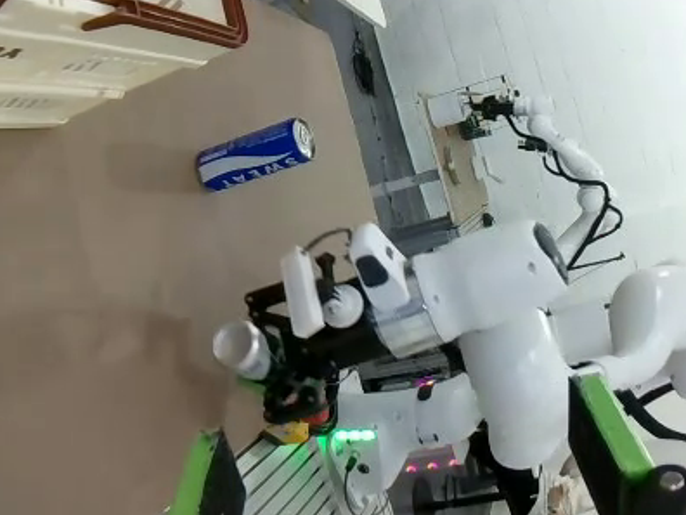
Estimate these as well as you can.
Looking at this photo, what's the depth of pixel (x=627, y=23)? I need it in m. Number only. 3.73
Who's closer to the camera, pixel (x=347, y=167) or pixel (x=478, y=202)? pixel (x=347, y=167)
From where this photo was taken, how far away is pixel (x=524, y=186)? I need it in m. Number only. 4.18
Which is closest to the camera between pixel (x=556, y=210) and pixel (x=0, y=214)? pixel (x=0, y=214)
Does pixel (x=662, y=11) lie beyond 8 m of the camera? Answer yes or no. No
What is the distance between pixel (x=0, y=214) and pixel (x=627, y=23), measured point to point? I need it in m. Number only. 4.24
